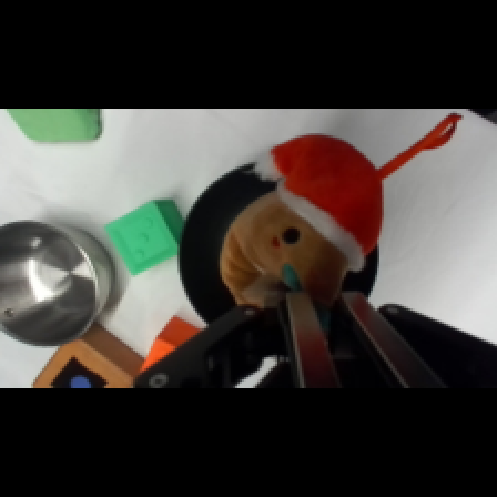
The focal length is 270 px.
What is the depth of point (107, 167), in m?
0.292
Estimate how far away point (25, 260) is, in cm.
30.8
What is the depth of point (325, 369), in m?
0.073
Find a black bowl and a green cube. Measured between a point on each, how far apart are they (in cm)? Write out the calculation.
Black bowl: pixel (203, 227), depth ≈ 25.9 cm
Green cube: pixel (145, 234), depth ≈ 25.3 cm
Offset in the image plane ≈ 5.4 cm
Depth offset = 25.9 - 25.3 = 0.6 cm
Distance = sqrt(offset in the image plane^2 + depth offset^2) = sqrt(5.4^2 + 0.6^2) = 5.4 cm
